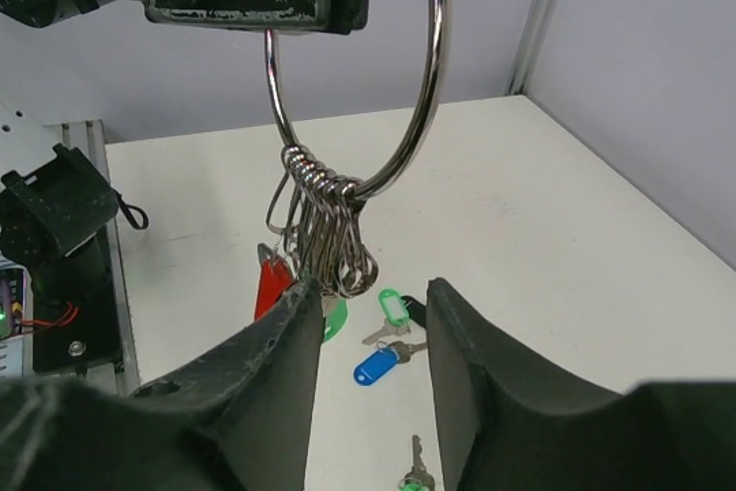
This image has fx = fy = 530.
What is the fingertip distance to the silver key @ (406,351)? Answer in a sentence.
The distance separating the silver key @ (406,351) from the fingertips is 38.3 cm.
Which way, and how far, should the hand shift sideways to be centered on the green-capped key @ (419,484)? Answer in a sentence.
Laterally, the green-capped key @ (419,484) lies away from the gripper tips by 3.3 cm right.
How far ahead of the fingertips is the green-capped key @ (419,484), measured along the gripper's pointing direction? Answer in a sentence.
In the pointing direction, the distance still to close between the jaws and the green-capped key @ (419,484) is 2.8 cm.
